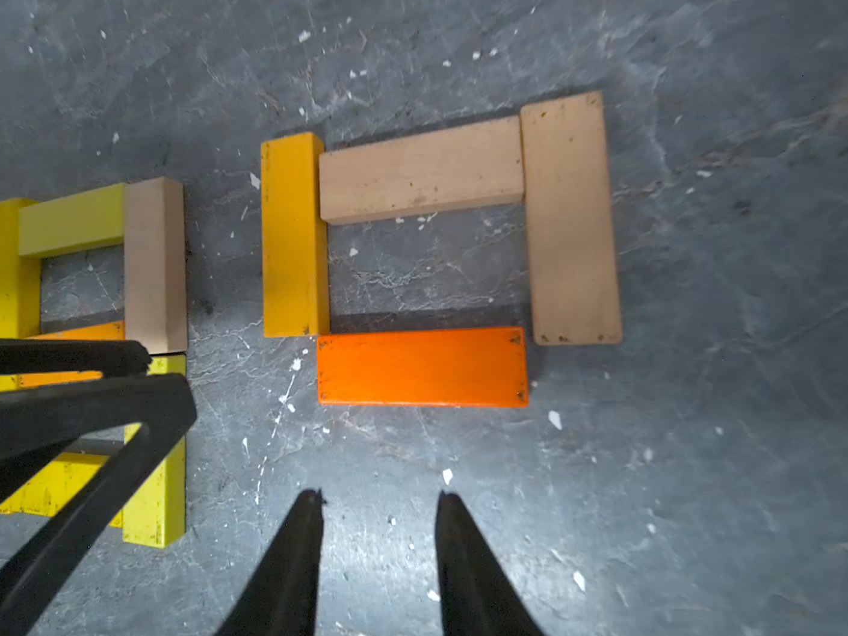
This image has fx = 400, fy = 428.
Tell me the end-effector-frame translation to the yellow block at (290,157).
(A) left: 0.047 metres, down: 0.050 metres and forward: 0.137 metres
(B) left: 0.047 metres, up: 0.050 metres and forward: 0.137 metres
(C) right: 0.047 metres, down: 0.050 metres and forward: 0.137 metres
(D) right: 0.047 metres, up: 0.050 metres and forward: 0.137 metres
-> B
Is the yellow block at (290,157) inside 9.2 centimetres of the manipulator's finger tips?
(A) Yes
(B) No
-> B
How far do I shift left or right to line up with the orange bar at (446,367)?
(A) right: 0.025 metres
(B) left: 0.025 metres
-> A
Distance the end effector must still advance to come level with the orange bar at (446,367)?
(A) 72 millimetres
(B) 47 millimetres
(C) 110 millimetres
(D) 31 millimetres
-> A
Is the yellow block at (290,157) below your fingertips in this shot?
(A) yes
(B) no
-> B
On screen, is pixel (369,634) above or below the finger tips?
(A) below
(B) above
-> A
